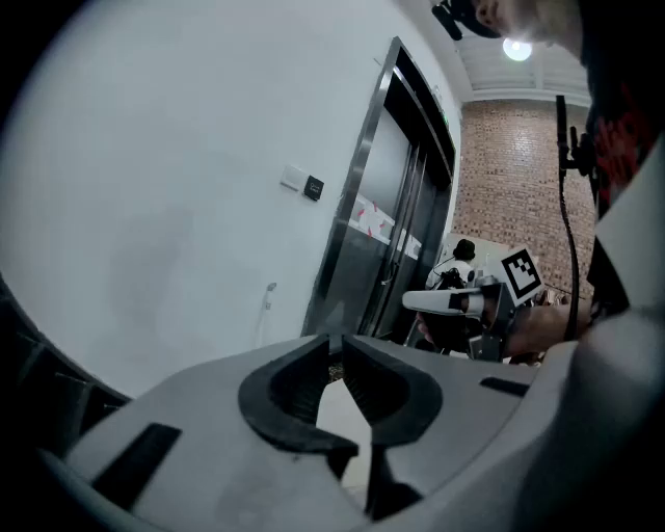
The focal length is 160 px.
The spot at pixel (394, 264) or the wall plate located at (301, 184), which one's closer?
the wall plate located at (301, 184)
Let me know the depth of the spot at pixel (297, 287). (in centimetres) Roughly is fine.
approx. 73 cm
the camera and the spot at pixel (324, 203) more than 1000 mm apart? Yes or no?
no
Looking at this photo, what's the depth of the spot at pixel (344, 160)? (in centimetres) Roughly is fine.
approx. 72 cm
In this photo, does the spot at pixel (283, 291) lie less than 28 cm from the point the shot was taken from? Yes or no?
no
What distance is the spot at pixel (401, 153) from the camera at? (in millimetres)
approx. 1227 mm
